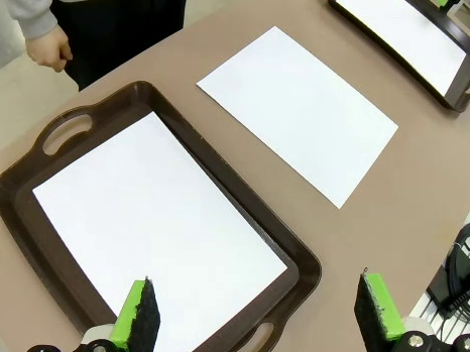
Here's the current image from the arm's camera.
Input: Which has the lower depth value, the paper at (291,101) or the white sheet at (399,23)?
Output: the paper
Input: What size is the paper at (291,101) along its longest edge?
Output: ~29.2 cm
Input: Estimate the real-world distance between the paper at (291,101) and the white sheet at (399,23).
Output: ~38.2 cm
